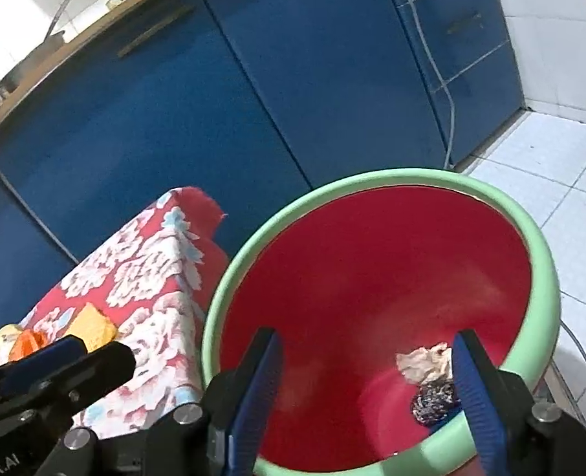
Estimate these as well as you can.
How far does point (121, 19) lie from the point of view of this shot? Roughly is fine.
Around 55 centimeters.
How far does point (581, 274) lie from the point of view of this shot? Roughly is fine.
Around 65 centimeters.
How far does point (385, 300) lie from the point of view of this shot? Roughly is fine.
Around 39 centimeters.
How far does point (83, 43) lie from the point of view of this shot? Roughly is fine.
Around 53 centimeters.
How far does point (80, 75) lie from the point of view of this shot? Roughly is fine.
Around 56 centimeters.
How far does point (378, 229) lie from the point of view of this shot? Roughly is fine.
Around 34 centimeters.
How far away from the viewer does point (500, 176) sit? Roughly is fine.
Around 97 centimeters.
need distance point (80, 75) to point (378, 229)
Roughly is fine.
Around 55 centimeters.
